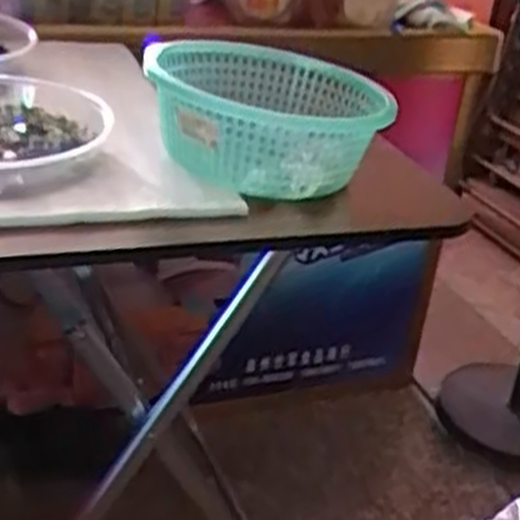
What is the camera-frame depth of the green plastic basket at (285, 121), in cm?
87.8
